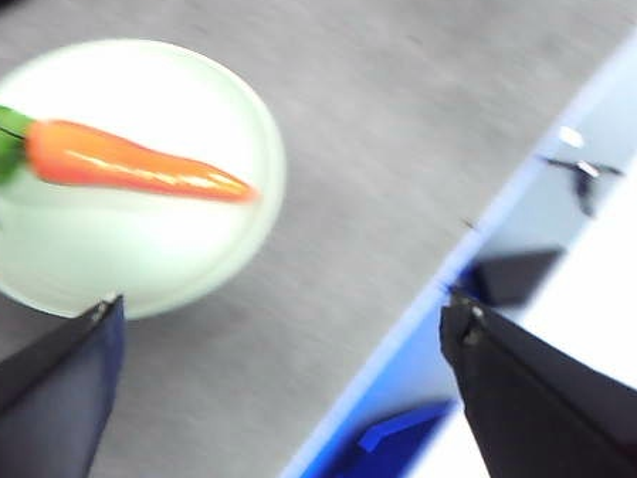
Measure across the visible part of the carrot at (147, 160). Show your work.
Actual size ~ 11.8 cm
Edges: (26, 148), (216, 167)
Size in the image = sqrt((216 - 26)**2 + (167 - 148)**2) = 191 px
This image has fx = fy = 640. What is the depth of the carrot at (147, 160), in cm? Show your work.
Depth = focal length * actual size / size in the image = 640 * 11.8 / 191 = 39.5 cm
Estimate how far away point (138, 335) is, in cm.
38.0
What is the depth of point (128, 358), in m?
0.373
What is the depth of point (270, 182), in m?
0.420
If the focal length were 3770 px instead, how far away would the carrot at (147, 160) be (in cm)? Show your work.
Depth = focal length * actual size / size in the image = 3770 * 11.8 / 191 = 232.9 cm
